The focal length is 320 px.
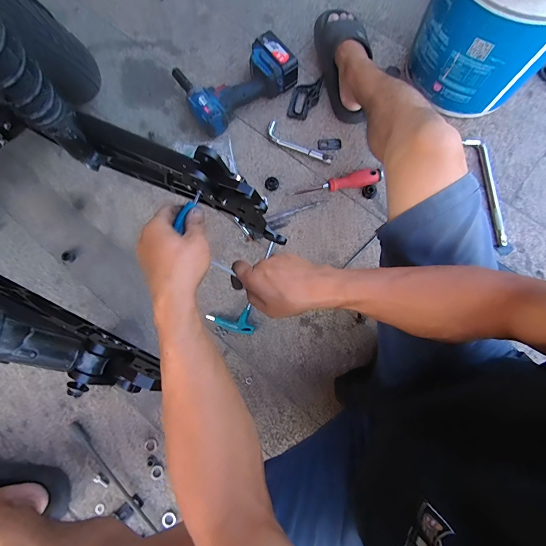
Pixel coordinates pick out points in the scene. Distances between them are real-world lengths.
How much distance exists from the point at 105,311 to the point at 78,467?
0.286 meters

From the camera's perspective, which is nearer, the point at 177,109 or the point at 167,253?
the point at 167,253

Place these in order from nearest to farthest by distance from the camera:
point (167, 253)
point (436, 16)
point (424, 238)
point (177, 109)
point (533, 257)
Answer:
point (167, 253) < point (424, 238) < point (436, 16) < point (533, 257) < point (177, 109)

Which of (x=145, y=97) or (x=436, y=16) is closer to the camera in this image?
(x=436, y=16)

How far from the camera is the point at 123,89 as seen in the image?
75.2 centimetres

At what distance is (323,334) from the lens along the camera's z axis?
2.034ft

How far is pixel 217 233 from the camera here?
0.673 meters

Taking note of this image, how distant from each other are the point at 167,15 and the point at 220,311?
2.439 feet

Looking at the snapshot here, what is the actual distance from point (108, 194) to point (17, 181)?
216 millimetres

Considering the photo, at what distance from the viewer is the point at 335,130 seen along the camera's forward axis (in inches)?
28.03

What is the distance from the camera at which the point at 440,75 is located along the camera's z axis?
635 millimetres

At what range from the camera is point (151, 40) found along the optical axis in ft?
2.515

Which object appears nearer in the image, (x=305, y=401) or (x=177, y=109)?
(x=305, y=401)

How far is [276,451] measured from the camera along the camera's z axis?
0.573 meters

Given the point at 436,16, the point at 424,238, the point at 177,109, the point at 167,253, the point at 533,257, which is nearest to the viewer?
the point at 167,253

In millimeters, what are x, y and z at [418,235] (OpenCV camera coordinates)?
(188, -48, 406)

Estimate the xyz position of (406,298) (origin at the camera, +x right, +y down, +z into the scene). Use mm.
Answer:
(147, 29, 348)

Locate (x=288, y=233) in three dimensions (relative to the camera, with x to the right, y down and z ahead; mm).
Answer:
(32, -84, 663)

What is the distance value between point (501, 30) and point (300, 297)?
566 millimetres

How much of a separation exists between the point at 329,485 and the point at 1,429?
24.36 inches

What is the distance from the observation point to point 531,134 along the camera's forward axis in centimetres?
69.6

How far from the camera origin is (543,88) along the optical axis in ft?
2.344

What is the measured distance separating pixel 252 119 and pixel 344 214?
12.06 inches
